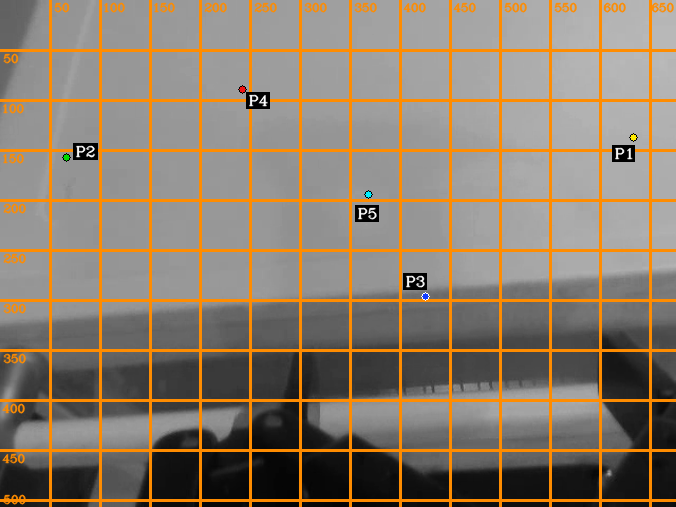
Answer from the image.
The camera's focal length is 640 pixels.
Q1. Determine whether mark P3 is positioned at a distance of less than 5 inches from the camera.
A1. no

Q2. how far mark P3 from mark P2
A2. around 7.9 inches

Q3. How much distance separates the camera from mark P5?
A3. around 12.0 inches

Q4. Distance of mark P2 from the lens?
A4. around 13.2 inches

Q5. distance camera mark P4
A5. around 13.6 inches

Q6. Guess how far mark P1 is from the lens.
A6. around 12.1 inches

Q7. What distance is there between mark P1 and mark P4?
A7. around 7.8 inches

